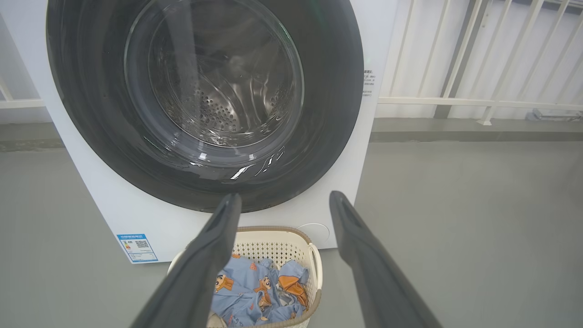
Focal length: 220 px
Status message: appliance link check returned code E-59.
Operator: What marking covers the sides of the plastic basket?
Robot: Small holes
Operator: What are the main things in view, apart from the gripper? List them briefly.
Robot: Washing machine, basket, clothes, railing
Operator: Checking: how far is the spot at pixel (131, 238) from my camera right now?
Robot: 0.517 meters
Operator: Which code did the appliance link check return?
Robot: The appliance link check returned code E-59.
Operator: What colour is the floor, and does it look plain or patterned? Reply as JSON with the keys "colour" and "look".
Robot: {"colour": "grey", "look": "plain"}
